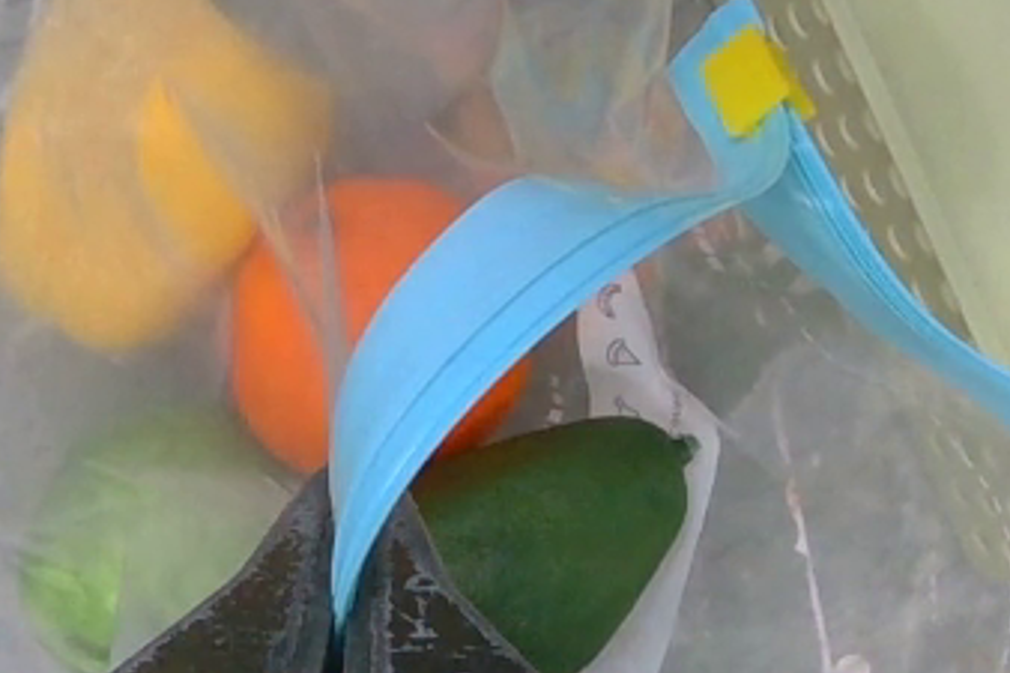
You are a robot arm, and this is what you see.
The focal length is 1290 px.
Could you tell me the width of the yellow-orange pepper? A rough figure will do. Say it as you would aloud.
Eight centimetres
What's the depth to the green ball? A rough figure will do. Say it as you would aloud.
Twenty-nine centimetres
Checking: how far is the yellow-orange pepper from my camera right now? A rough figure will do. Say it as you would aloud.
Twenty-nine centimetres
